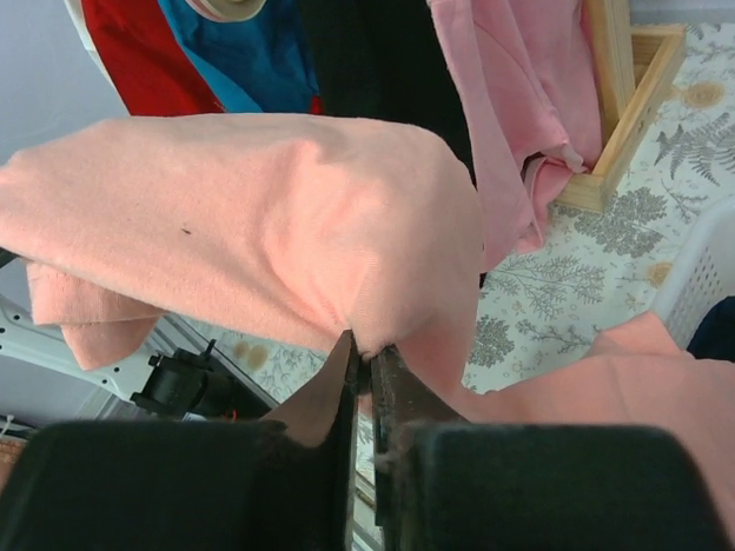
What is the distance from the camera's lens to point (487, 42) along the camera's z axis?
0.966 ft

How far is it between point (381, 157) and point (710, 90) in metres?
0.579

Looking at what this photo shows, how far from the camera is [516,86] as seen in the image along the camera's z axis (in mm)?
335

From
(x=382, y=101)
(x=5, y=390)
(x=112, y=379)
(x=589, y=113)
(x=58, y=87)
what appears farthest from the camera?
(x=5, y=390)

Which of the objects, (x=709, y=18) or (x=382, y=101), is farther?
(x=709, y=18)

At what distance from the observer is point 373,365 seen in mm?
124

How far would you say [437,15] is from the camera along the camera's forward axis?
0.767ft

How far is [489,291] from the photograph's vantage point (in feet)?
1.848

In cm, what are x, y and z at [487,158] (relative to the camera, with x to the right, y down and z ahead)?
(7.7, -7.6, 29.7)

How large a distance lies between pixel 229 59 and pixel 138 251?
0.395 m

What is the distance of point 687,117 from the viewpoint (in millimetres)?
537

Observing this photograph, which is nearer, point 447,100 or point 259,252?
point 259,252

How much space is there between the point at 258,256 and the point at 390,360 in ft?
0.193

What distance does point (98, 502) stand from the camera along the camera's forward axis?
31mm

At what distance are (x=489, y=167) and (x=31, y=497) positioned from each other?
0.304 m

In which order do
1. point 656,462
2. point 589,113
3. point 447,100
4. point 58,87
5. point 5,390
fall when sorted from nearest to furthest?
point 656,462
point 447,100
point 589,113
point 58,87
point 5,390

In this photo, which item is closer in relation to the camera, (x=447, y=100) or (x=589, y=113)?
(x=447, y=100)

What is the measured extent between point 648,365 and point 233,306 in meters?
0.312

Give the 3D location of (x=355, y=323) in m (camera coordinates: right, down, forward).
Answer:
(-0.004, 0.014, 0.132)

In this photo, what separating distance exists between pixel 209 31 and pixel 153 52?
14.9cm

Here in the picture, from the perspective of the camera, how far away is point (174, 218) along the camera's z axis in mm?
153

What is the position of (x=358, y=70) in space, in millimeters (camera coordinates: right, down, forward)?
(-6, -134, 300)

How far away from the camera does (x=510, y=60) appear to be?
31.4 centimetres
